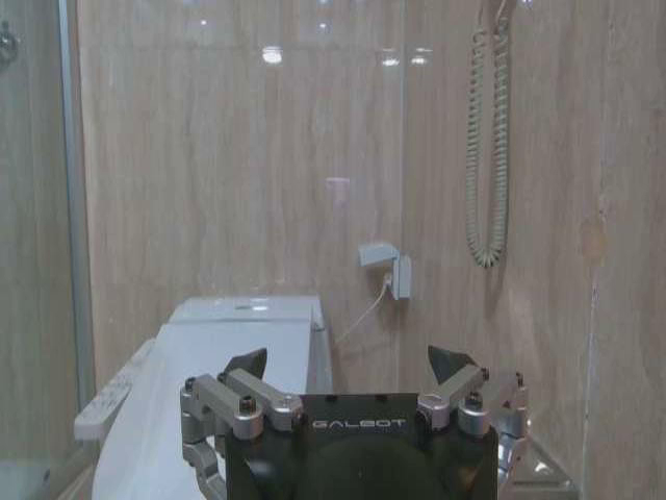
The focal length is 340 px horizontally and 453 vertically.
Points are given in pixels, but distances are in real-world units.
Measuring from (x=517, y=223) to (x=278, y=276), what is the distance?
2.552 ft

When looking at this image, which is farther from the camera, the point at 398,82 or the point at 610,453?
the point at 398,82

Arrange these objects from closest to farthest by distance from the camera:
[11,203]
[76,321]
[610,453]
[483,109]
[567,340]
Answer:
[610,453] < [567,340] < [483,109] < [11,203] < [76,321]

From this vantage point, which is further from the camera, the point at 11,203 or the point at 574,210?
the point at 11,203

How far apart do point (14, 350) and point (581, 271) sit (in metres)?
1.273

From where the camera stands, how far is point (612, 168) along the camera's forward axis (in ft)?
0.985

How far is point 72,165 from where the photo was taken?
3.323 ft

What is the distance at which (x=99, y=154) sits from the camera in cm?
103.6

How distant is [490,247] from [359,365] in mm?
699

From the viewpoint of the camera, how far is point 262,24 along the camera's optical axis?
104.2cm

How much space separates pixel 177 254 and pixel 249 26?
584 mm

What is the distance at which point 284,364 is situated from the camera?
73.2cm

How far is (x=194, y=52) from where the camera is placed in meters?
1.032

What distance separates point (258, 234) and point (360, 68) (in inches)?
20.24

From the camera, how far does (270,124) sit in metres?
1.058

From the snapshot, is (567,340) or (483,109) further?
(483,109)

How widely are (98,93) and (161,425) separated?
2.751ft

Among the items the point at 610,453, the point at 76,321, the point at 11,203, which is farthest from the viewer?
the point at 76,321

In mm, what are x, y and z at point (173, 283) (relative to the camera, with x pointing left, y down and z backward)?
(524, 72, -1065)

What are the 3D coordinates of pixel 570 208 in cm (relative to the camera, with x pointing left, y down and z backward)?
(-24.6, -3.5, -34.9)

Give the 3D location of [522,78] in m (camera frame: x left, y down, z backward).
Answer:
(-0.243, -0.171, -0.433)

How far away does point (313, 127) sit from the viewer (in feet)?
3.497

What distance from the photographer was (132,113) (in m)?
1.033
